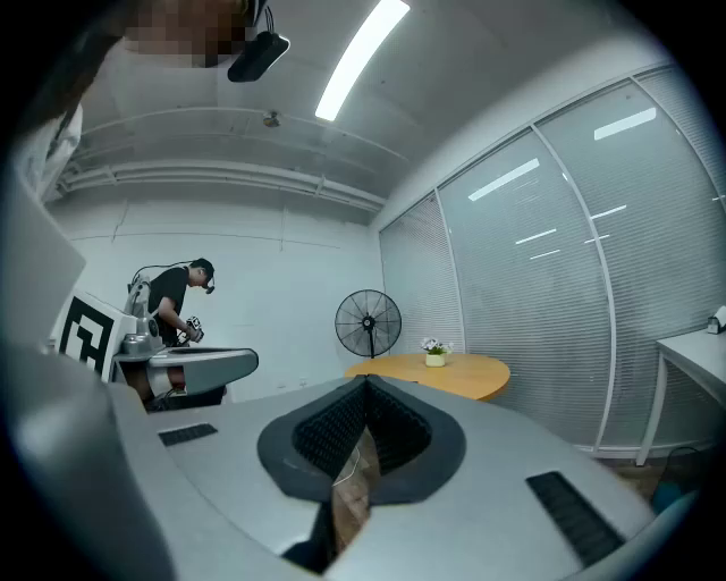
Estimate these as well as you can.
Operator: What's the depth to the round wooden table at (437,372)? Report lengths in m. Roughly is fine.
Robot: 0.89 m
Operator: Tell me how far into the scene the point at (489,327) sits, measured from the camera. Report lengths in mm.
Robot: 1164 mm
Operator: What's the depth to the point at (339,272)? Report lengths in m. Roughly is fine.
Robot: 2.37 m
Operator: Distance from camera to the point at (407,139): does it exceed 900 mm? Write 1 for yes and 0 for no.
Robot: 1
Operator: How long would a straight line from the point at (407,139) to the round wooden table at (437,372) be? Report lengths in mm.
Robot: 2846 mm
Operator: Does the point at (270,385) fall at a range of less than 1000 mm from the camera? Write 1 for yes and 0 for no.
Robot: 0
